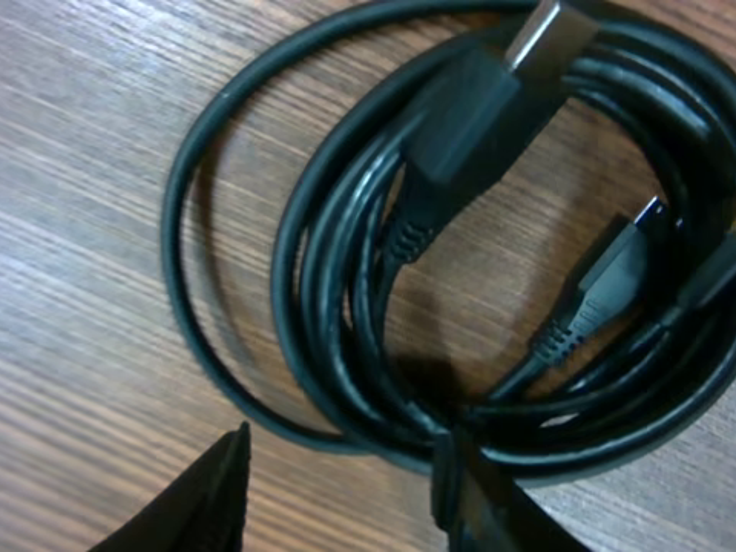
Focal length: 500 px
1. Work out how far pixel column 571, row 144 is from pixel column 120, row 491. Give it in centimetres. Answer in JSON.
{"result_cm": 16.6}
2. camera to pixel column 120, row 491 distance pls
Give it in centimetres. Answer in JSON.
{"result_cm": 15.7}
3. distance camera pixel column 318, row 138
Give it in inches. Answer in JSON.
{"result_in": 4.7}
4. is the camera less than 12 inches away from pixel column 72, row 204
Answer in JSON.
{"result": true}
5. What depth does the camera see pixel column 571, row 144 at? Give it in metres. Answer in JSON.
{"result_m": 0.116}
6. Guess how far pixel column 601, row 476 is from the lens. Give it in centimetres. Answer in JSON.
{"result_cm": 14.1}
